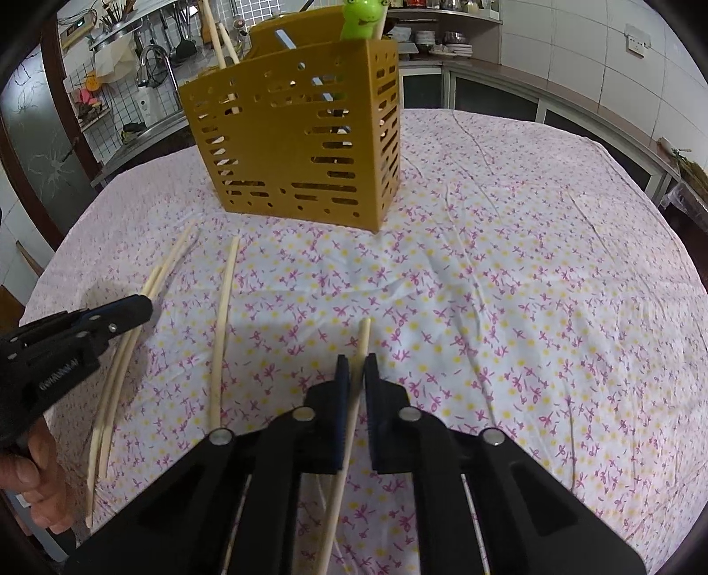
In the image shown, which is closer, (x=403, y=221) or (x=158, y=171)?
(x=403, y=221)

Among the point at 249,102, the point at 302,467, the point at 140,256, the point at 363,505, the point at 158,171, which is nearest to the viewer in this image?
the point at 302,467

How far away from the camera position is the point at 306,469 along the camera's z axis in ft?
0.211

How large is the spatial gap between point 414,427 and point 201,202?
0.286 meters

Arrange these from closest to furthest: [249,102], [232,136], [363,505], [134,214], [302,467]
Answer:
[302,467] → [363,505] → [249,102] → [232,136] → [134,214]

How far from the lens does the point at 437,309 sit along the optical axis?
14.7 centimetres

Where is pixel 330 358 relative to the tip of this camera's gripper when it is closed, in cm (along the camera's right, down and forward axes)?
(-1.4, -0.1, 0.9)

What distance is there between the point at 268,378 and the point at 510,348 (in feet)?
0.426

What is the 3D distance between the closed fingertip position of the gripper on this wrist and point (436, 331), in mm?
46

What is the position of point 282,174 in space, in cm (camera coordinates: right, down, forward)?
(-5.2, -8.3, 17.8)

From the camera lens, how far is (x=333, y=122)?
0.136 m

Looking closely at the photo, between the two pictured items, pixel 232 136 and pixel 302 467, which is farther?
pixel 232 136

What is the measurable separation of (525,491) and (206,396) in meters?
0.152

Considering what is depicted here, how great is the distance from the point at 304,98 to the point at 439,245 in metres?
0.127

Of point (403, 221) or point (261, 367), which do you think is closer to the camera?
point (261, 367)

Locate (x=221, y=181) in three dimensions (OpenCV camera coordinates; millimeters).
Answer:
(-116, -95, 202)

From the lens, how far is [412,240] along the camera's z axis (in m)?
0.181

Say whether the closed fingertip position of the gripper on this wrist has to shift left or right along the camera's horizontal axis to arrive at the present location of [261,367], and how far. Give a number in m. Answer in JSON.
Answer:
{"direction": "left", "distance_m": 0.051}

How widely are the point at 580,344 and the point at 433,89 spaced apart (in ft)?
4.423

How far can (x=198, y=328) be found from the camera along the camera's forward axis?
0.155 meters

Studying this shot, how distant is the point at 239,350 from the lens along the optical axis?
0.145 metres

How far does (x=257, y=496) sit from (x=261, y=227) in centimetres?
19.5

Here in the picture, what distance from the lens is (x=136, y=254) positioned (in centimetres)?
21.2

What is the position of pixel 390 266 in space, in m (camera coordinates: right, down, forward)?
(0.023, -0.015, 0.170)

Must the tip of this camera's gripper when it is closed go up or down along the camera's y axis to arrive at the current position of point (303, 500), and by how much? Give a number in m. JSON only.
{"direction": "down", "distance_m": 0.059}

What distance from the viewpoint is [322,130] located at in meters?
0.142

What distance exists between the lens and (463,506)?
0.041 metres
